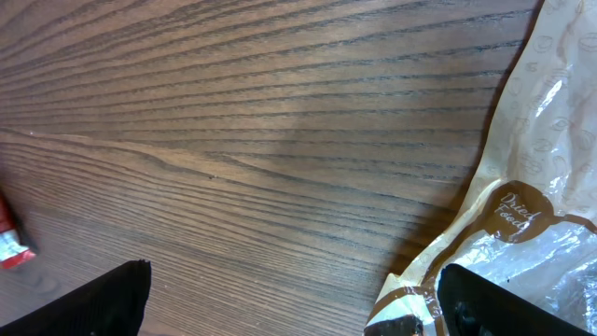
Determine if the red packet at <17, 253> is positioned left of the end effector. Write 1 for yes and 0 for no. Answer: 1
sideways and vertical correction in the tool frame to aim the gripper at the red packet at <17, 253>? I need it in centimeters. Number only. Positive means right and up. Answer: [-28.2, -13.4]
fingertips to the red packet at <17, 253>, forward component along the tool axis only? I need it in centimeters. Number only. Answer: 16.5
